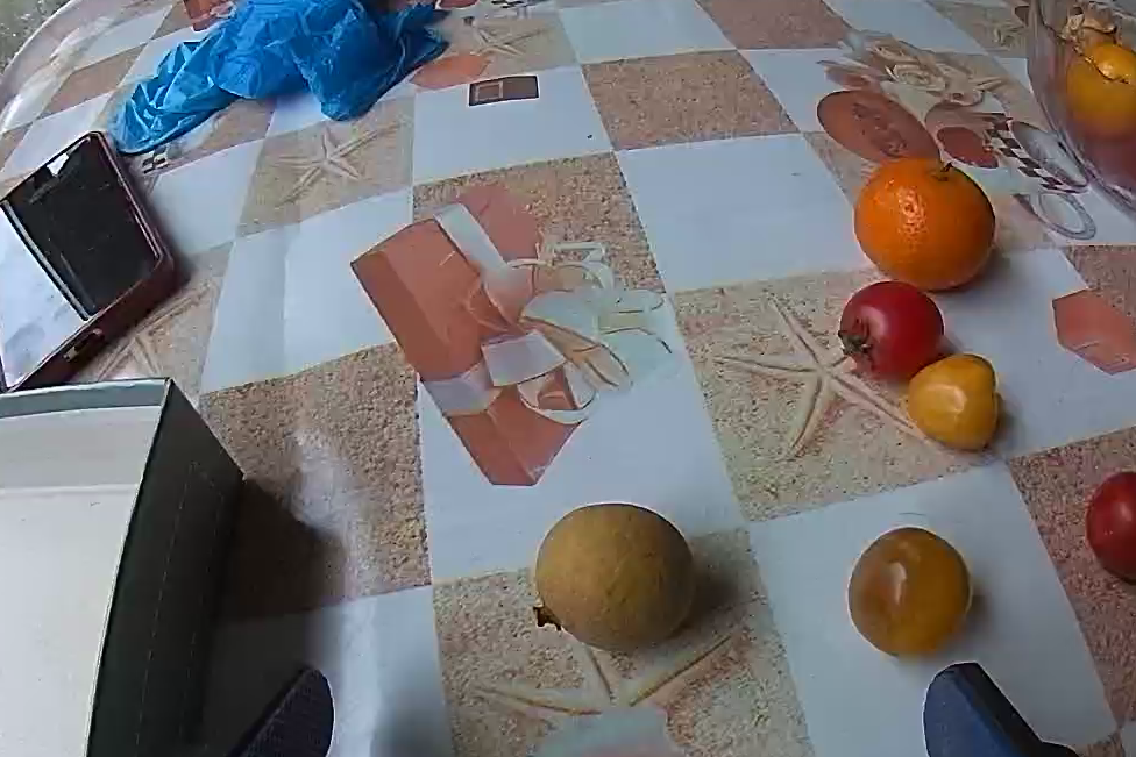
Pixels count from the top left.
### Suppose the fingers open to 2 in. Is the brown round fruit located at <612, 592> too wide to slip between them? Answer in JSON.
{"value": false}

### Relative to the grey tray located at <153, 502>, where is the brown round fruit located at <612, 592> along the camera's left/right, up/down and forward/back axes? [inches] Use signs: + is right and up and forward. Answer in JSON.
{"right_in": 3.4, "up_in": -0.5, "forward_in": 0.1}

